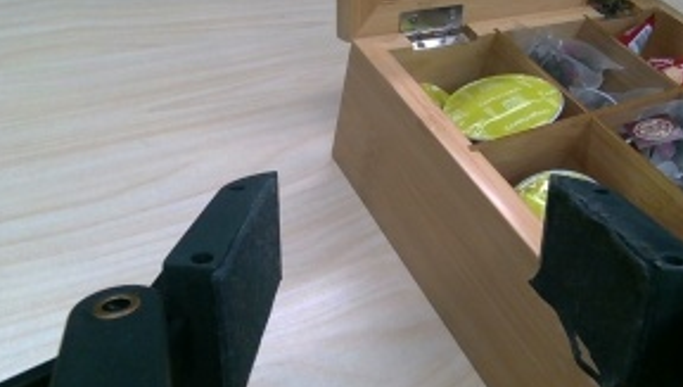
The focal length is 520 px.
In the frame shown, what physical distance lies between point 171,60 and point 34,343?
189 millimetres

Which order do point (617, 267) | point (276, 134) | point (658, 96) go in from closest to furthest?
point (617, 267) → point (658, 96) → point (276, 134)

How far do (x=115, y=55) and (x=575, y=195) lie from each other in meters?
0.307

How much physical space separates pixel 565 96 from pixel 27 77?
0.289 metres

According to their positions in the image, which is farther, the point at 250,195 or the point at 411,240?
the point at 411,240

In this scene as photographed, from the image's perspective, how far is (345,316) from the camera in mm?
223

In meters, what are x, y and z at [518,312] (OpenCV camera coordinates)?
(0.062, 0.042, 0.179)

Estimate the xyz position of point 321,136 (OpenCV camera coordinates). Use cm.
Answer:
(-1.1, -3.3, 29.8)

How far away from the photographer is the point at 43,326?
204 millimetres

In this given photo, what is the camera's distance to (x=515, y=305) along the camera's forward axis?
0.179 meters

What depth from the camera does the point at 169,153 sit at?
10.78 inches

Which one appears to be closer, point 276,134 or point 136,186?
point 136,186

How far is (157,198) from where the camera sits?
0.830 feet

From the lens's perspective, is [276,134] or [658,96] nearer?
[658,96]

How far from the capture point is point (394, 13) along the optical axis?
0.787ft

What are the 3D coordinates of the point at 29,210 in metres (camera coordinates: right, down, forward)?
(-0.140, 0.008, 0.239)

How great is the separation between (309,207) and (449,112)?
0.083 metres

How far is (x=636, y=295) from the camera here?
0.071 m

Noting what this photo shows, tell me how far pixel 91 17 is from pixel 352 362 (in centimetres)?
28.5

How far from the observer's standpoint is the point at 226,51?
341mm

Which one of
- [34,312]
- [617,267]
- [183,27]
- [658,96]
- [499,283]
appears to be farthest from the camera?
[183,27]

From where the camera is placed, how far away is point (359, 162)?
0.260 metres

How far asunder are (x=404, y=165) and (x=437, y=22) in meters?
0.081
